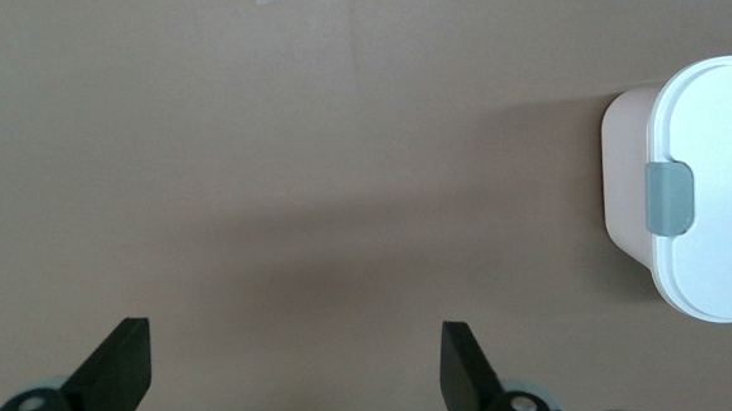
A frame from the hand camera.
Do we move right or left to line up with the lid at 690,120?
right
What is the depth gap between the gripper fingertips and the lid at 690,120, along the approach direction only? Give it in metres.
0.265
